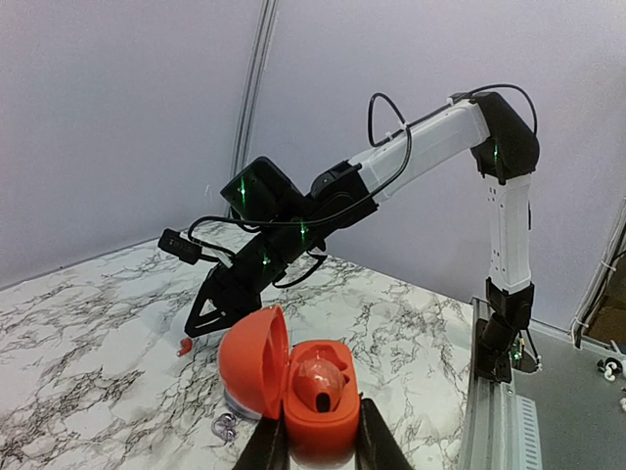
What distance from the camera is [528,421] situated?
371 millimetres

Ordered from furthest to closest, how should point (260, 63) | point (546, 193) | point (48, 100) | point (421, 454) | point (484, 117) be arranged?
point (260, 63) > point (546, 193) > point (48, 100) > point (484, 117) > point (421, 454)

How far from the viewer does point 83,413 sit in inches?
10.32

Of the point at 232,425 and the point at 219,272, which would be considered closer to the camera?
the point at 232,425

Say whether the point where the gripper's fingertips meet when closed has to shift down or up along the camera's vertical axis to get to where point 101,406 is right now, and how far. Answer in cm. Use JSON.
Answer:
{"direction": "down", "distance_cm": 13.0}

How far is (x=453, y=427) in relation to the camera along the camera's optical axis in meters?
0.354

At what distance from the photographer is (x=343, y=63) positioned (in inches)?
29.66

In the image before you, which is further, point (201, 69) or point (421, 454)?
point (201, 69)

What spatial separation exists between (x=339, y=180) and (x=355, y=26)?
0.594 m

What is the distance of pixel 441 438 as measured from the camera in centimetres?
33.7

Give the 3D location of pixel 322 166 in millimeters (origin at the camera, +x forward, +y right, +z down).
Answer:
(847, 9, -194)

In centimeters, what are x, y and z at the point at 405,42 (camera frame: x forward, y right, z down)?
(67.3, 20.7, -47.4)

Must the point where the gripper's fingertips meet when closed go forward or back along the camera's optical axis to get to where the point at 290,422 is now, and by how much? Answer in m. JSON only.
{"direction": "back", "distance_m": 0.018}

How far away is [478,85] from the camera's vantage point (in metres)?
0.629

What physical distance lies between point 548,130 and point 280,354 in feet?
2.511

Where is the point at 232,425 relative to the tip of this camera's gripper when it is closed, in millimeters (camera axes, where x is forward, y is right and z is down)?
(221, -96, 147)

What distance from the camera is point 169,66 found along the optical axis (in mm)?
610

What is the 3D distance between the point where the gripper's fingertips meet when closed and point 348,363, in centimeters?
1.8

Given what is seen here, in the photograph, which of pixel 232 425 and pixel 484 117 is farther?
pixel 484 117

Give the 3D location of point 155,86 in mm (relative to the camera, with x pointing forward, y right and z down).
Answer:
(600, -354, -333)

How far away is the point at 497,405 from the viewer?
0.401 m

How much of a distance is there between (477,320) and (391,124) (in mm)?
487

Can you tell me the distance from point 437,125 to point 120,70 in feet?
1.925

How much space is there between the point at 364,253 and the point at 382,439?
78.6 cm

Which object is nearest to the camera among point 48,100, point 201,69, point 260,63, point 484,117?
point 484,117

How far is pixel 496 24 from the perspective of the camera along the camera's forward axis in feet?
1.866

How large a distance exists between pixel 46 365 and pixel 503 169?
0.639m
